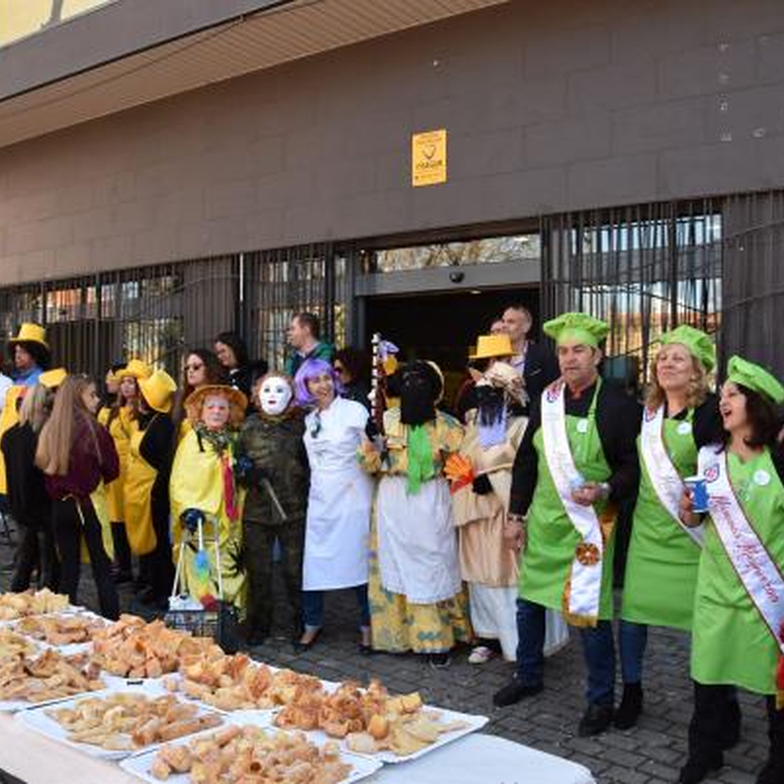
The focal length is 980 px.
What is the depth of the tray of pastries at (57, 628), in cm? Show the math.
Edge pixels: (20, 630), (110, 623)
True span ≈ 33.7 cm
Span in the image = √((110 − 20)² + (630 − 623)²) = 90 px
Distance = focal length × true span / span in the image = 980 × 33.7 / 90 = 367.0 cm
